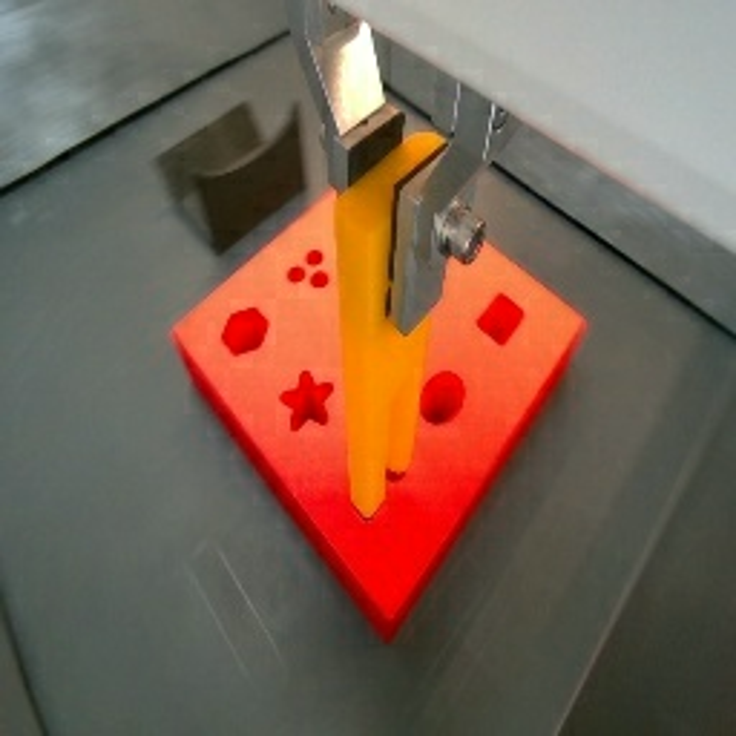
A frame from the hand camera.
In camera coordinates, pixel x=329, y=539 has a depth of 27.1 cm.
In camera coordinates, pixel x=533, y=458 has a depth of 34.6 cm.
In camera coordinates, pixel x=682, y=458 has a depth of 34.5 cm.
